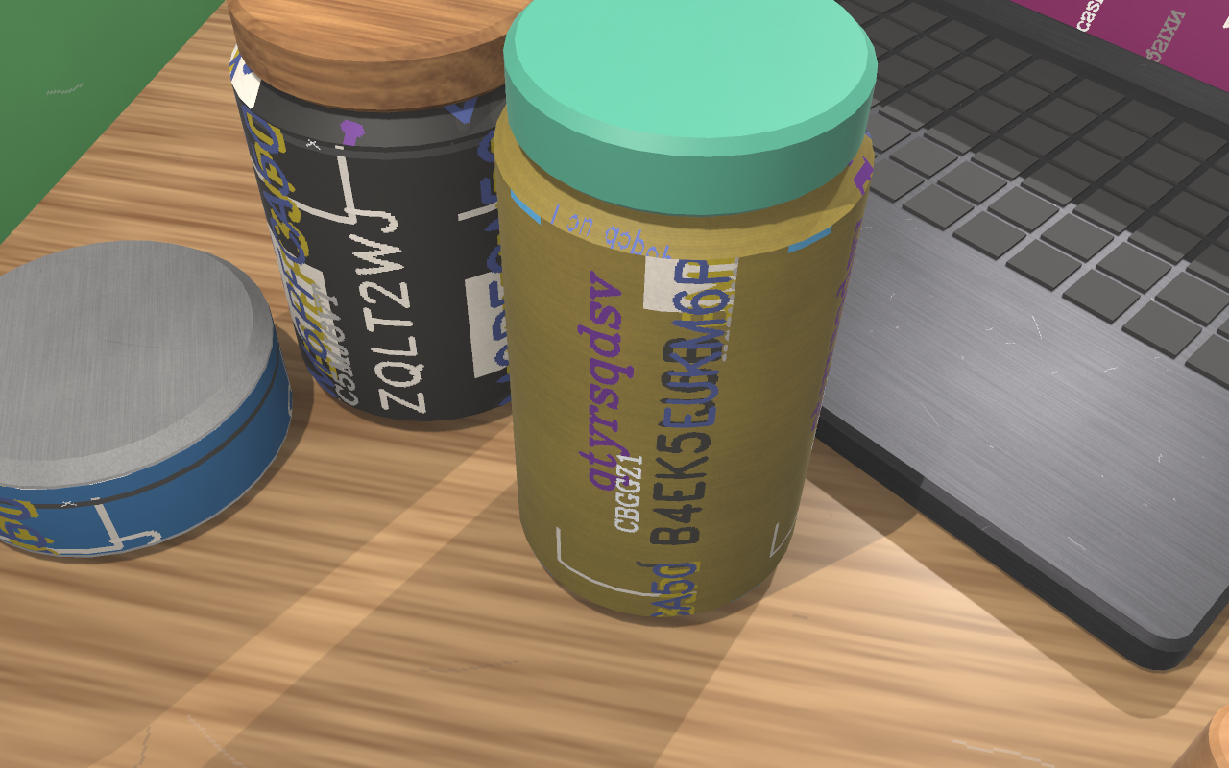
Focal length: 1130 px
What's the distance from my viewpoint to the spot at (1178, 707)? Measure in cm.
About 25.2 centimetres

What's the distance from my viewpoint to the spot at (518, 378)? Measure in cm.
About 23.0 centimetres

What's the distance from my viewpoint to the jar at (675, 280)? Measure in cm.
About 18.6 centimetres

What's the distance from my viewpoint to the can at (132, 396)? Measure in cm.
About 26.4 centimetres

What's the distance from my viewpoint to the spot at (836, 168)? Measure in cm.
About 18.6 centimetres

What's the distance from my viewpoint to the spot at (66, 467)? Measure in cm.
About 25.0 centimetres

